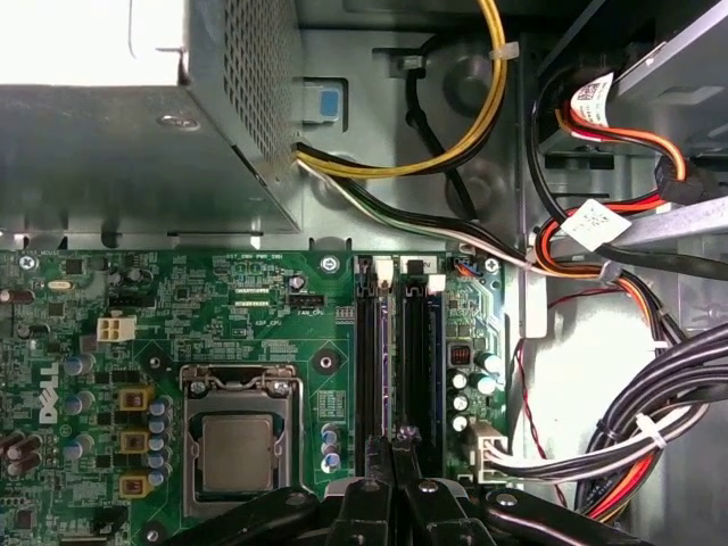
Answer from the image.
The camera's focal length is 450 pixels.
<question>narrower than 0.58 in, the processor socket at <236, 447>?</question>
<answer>No.</answer>
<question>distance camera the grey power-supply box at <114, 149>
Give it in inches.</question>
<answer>Roughly 3.4 in.</answer>
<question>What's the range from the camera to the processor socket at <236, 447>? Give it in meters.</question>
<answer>Looks like 0.191 m.</answer>
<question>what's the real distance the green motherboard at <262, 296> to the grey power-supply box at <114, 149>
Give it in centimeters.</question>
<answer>It comes to 11.8 cm.</answer>
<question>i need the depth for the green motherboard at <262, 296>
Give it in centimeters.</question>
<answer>20.0 cm from the camera.</answer>
